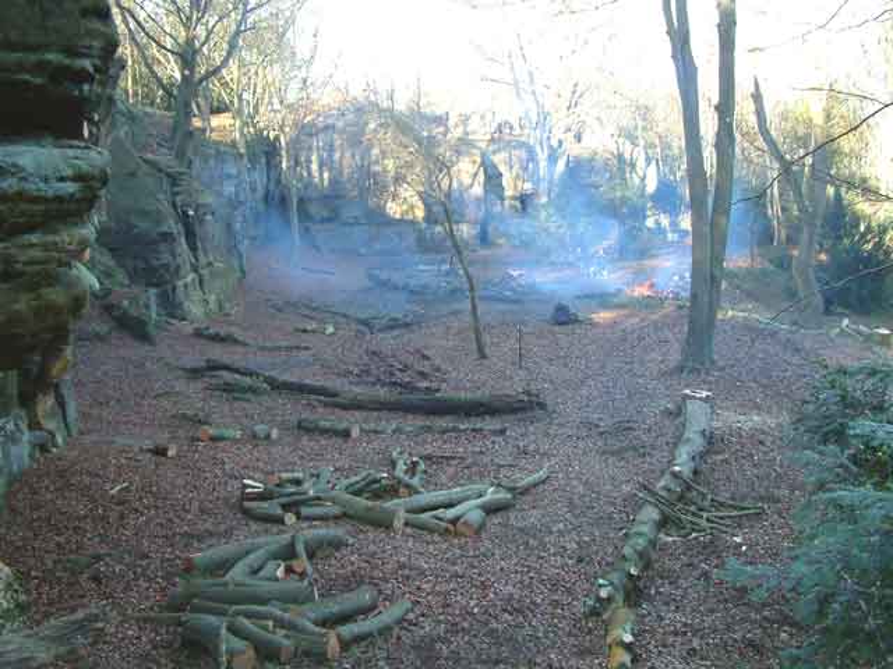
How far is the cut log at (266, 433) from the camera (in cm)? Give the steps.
Endpoints: (250, 432), (278, 434)
True span: about 35.2 cm
Apparent span = sqrt((278 - 250)^2 + (434 - 432)^2) = 28 px
Focal length: about 800 px
Distance from the camera = focal length * true span / apparent span = 800 * 35.2 / 28 = 1005.7 cm
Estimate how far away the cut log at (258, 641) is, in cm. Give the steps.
Endpoints: (228, 623), (294, 656)
True span: about 43.3 cm
Apparent span = sqrt((294 - 228)^2 + (656 - 623)^2) = 74 px
Distance from the camera = focal length * true span / apparent span = 800 * 43.3 / 74 = 468.1 cm
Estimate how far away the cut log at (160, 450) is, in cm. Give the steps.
Endpoints: (147, 449), (177, 451)
True span: about 32.1 cm
Apparent span = sqrt((177 - 147)^2 + (451 - 449)^2) = 30 px
Distance from the camera = focal length * true span / apparent span = 800 * 32.1 / 30 = 856.0 cm
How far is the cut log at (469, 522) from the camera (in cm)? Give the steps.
Endpoints: (456, 522), (485, 522)
True span: about 26.3 cm
Apparent span = 485 - 456 = 29 px
Distance from the camera = focal length * true span / apparent span = 800 * 26.3 / 29 = 725.5 cm
